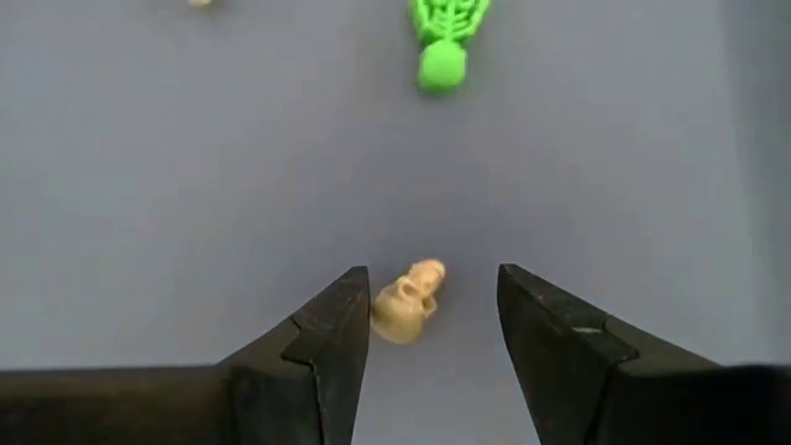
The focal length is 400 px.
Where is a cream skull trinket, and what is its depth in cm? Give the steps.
Position in the image: (408, 300)
Edge pixels: (383, 338), (434, 258)
Size in the image = sqrt((434 - 383)**2 + (338 - 258)**2) = 95 px
Real size ~ 2.6 cm
Distance from the camera = focal length * real size / size in the image = 400 * 2.6 / 95 = 10.9 cm
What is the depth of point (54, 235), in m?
0.11
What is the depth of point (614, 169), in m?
0.12
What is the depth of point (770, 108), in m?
0.12
